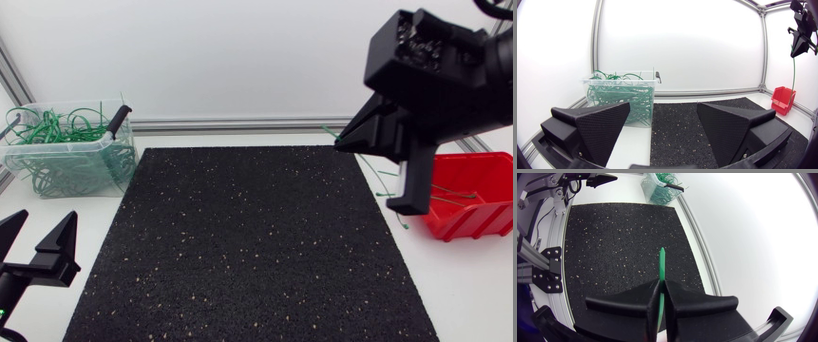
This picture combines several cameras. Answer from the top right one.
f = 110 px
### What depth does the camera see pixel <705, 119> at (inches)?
3.4 inches

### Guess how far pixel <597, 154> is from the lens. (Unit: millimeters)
53 millimeters

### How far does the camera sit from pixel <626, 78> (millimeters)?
436 millimeters

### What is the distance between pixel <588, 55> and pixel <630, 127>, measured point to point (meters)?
0.474 meters

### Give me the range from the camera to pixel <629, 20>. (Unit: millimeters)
547 millimeters

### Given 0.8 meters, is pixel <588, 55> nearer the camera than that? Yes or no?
Yes

